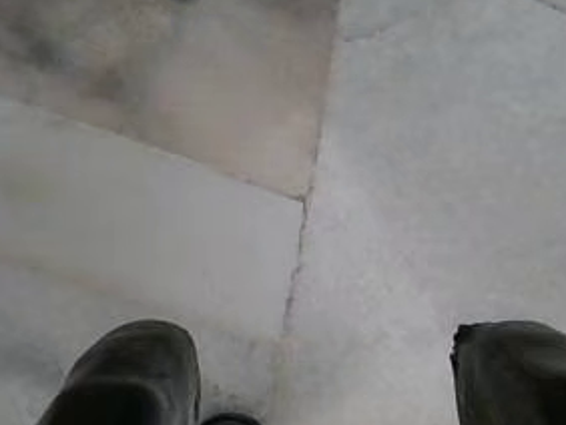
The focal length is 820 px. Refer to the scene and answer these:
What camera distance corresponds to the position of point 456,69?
650 millimetres

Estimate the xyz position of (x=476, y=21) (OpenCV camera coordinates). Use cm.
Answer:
(15.3, -15.1, 65.4)

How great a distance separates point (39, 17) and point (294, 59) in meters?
0.207

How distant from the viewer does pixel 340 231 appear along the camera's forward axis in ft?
2.094

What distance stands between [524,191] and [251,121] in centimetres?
22.2

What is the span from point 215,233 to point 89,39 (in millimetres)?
186

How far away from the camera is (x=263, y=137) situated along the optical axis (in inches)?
25.52

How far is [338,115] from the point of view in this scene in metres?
0.648

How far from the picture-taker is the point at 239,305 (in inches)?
24.94

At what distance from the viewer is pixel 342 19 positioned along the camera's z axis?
656 millimetres

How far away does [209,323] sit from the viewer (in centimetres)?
63.3

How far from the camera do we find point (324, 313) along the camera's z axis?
63.1 centimetres

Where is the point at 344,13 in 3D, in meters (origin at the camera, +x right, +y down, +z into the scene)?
(0.048, -0.157, 0.657)

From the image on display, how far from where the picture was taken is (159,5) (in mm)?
663

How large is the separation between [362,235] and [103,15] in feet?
0.888

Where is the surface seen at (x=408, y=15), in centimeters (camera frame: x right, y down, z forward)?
(9.9, -15.5, 65.5)

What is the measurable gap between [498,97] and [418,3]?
3.86 inches

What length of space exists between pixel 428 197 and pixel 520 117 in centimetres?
9.7
